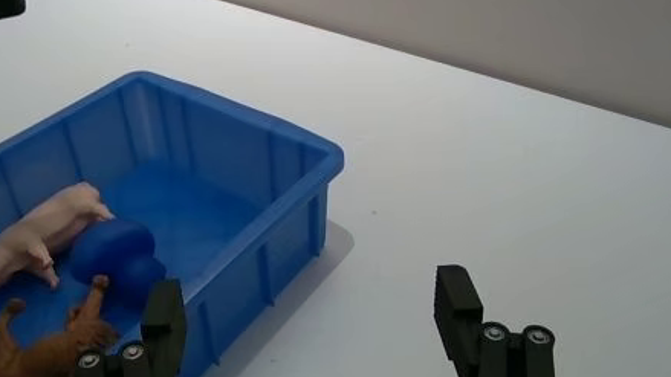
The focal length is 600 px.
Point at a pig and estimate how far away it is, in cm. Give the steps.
Position in the image: (38, 232)
Opposite edges: (21, 219), (57, 283)
Span in the image = √((57 − 21)² + (283 − 219)²) = 73 px
Actual span ≈ 4.3 cm
Depth = focal length × actual span ÷ span in the image = 600 × 4.3 ÷ 73 = 35.3 cm
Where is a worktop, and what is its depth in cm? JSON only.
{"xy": [599, 226], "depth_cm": 39.0}
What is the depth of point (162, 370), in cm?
14.6
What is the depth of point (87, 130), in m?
0.401
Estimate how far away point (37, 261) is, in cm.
34.9
